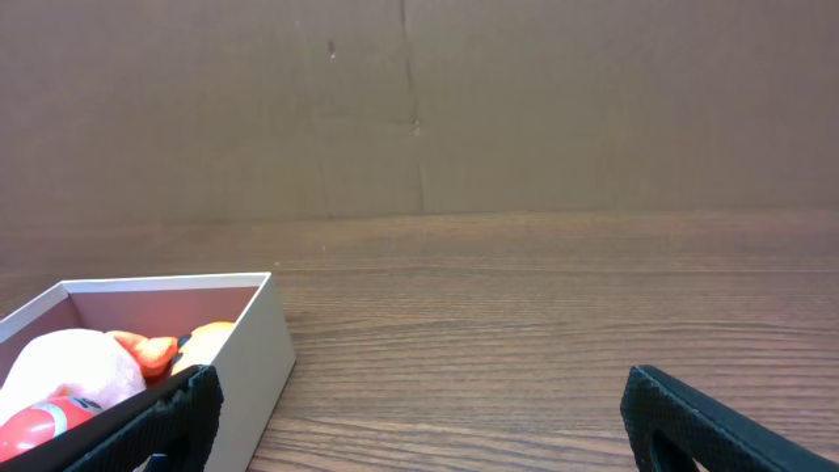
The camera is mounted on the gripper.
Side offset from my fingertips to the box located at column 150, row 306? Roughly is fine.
23 cm to the left

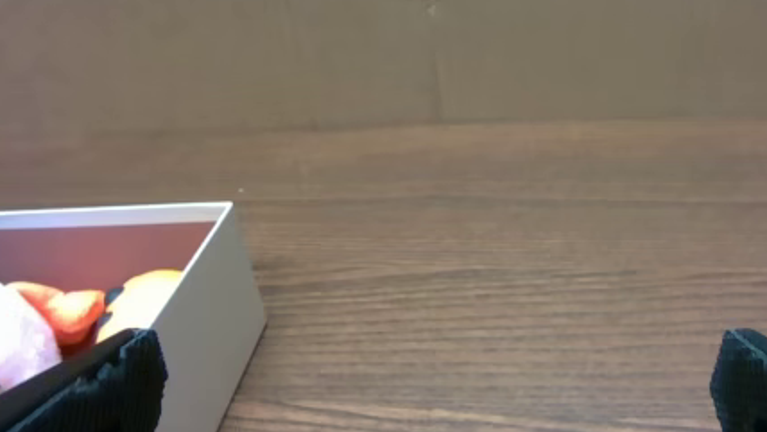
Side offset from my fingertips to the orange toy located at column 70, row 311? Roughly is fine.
22 cm to the left

